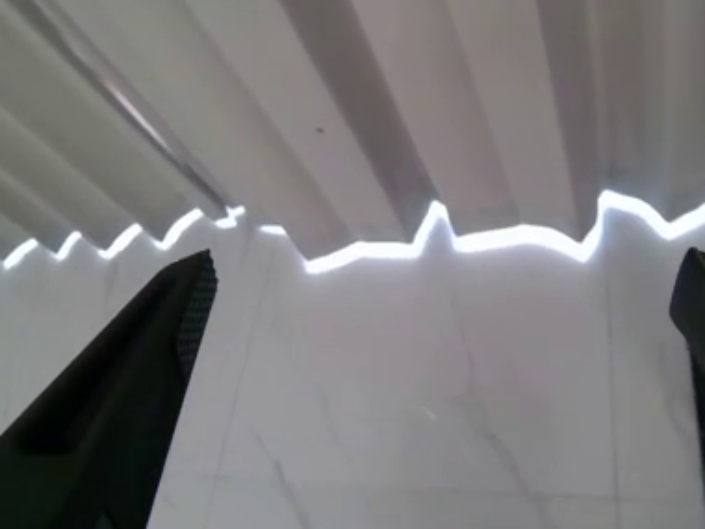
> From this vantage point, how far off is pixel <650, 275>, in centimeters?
109.4 centimeters
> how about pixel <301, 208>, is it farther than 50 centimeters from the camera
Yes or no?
yes
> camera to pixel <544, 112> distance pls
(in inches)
38.0 inches
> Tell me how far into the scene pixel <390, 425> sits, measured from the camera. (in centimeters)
114.2 centimeters
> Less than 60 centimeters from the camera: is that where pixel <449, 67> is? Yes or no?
no
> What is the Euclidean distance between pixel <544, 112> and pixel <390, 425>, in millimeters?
629 millimeters
